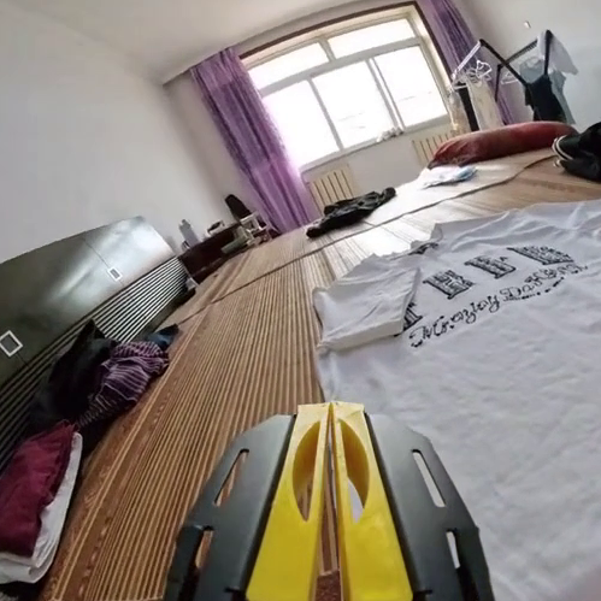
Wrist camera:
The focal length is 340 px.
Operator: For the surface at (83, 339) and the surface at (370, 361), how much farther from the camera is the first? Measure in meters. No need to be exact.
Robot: 0.7 meters farther.
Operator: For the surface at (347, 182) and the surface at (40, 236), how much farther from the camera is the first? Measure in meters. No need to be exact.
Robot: 4.4 meters farther.
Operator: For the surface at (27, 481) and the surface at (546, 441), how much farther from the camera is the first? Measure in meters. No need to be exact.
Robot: 0.3 meters farther.
